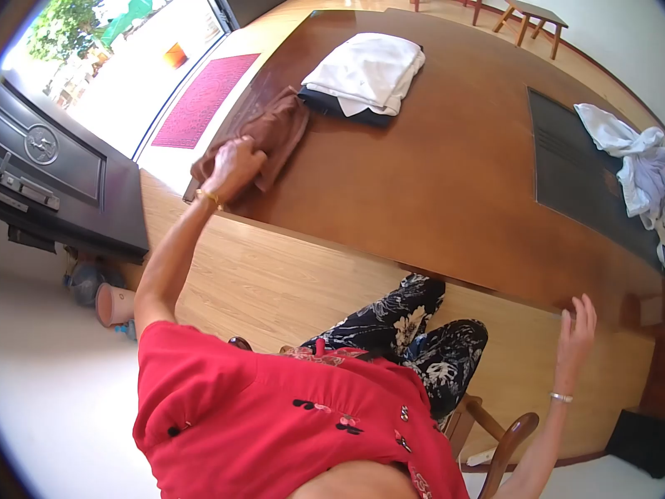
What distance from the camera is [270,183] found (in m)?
0.443

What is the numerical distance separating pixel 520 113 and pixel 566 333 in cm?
47.5

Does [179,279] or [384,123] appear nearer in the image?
[179,279]

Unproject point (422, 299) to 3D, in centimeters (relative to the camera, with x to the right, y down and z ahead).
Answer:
(20.5, 11.5, 55.9)

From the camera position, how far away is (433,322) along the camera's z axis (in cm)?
96.0

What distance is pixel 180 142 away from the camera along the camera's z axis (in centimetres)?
146.3

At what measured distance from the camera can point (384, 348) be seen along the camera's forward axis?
50.1 cm

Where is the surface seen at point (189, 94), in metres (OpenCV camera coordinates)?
(-1.227, -1.285, 1.615)

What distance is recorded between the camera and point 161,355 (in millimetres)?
190

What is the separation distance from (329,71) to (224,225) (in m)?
1.044

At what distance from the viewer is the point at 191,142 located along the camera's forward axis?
1433 mm

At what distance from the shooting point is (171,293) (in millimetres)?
296

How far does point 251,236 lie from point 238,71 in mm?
1393

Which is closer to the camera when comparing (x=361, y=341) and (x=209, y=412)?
(x=209, y=412)

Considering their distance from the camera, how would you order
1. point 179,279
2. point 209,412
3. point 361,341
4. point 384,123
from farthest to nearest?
point 361,341
point 384,123
point 179,279
point 209,412

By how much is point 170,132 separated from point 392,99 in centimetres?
181.1

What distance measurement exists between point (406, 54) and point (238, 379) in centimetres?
65.1

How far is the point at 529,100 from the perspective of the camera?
41.6 centimetres

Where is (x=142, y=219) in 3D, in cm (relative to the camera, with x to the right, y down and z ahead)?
(-143.5, -22.6, 153.3)

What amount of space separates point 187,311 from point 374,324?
102.5cm

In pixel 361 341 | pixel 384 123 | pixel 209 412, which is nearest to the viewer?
pixel 209 412

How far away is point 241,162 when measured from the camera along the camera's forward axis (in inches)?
15.01
